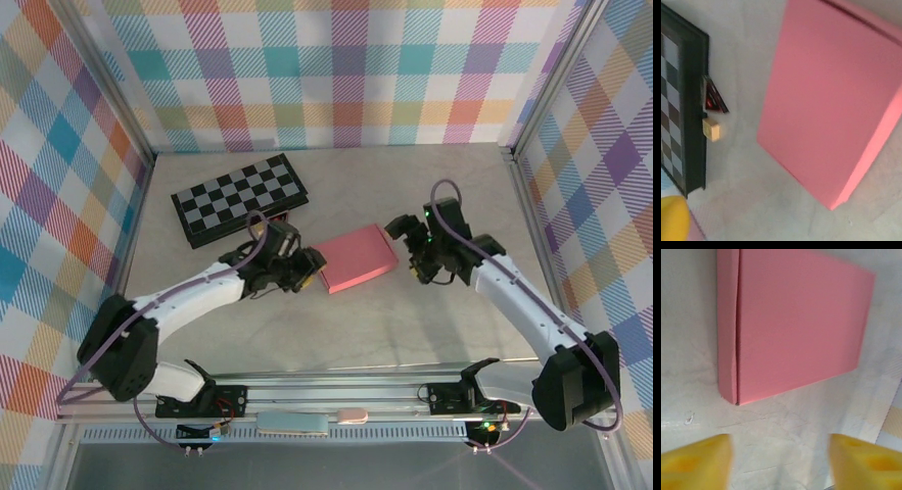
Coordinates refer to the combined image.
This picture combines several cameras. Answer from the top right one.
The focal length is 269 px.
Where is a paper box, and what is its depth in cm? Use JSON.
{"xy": [833, 87], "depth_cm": 23.5}
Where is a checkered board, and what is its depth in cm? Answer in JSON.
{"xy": [670, 93], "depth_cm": 45.2}
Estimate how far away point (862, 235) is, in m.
0.31
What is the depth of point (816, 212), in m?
0.36
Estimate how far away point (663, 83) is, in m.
0.46
